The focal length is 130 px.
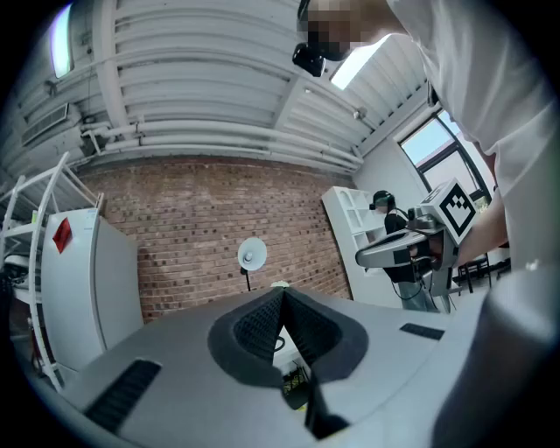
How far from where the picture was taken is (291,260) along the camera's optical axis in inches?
52.73

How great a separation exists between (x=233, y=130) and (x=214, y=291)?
153.9 cm

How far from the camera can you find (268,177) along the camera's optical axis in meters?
1.647

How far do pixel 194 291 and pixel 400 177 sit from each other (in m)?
3.260

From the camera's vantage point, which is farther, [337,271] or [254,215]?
[337,271]

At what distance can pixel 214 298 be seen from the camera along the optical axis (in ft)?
3.021

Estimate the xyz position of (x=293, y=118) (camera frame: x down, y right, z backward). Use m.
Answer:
(-1.482, 0.190, -1.590)

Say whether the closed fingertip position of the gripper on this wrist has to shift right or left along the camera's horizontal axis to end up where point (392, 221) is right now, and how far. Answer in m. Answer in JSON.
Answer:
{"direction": "right", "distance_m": 0.922}

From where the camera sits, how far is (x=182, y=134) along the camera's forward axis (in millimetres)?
1038

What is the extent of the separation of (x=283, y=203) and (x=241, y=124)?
100.3 cm

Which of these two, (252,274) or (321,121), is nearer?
(252,274)

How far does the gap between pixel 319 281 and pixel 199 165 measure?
189.0 centimetres

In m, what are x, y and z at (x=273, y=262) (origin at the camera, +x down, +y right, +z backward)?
(0.384, -0.066, -1.249)

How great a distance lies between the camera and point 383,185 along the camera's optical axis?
6.823 ft

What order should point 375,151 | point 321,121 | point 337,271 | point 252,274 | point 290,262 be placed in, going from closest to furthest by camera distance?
point 252,274
point 290,262
point 337,271
point 321,121
point 375,151

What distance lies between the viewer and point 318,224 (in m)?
1.688

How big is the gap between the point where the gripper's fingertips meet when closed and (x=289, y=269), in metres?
1.251

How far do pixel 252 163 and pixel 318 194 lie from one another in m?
1.047

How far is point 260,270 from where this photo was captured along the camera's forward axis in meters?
1.167

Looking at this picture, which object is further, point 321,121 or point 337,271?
point 321,121

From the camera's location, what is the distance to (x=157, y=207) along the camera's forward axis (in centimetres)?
95.6

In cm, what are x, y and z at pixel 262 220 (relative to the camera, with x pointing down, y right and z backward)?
(-2.7, -19.1, -137.6)

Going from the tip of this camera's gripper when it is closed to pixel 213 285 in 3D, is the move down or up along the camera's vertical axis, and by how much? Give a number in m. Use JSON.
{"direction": "down", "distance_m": 0.465}

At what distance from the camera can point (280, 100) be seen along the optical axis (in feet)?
4.283

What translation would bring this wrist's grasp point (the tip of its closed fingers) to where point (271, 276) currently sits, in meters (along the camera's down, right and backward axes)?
(0.458, -0.088, -1.076)

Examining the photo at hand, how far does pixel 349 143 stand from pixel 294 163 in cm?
137.3

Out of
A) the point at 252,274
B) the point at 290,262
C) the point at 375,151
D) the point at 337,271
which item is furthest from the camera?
the point at 375,151
